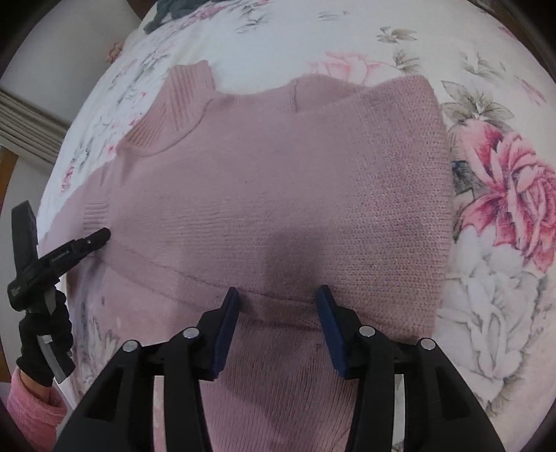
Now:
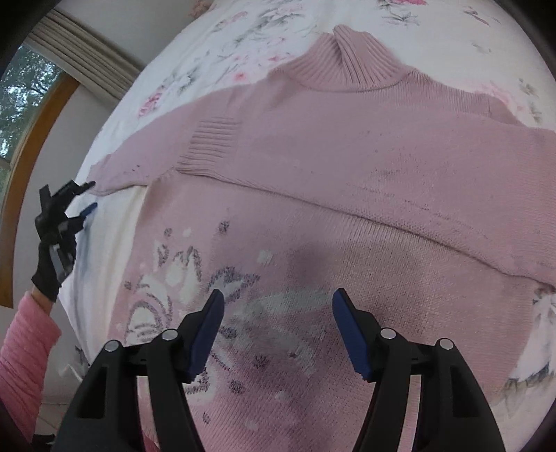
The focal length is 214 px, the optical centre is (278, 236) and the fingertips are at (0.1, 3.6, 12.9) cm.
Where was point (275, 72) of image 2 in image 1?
[119, 148]
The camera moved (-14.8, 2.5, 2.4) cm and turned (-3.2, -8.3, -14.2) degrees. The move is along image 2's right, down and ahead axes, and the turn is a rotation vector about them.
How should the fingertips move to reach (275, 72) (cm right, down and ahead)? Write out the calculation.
Match in image 1: (119, 148)
Lens distortion: too large to triangulate
Depth by eye ~ 21.3 cm
Right of the camera ~ -0.5 cm
Down from the camera ~ -21.0 cm
From the fingertips = (right, down, depth) - fingertips = (-0.5, -21.0, 21.3) - (0.1, 3.6, 12.9) = (-0.6, -24.6, 8.4) cm
Is that point where the fingertips would close? no
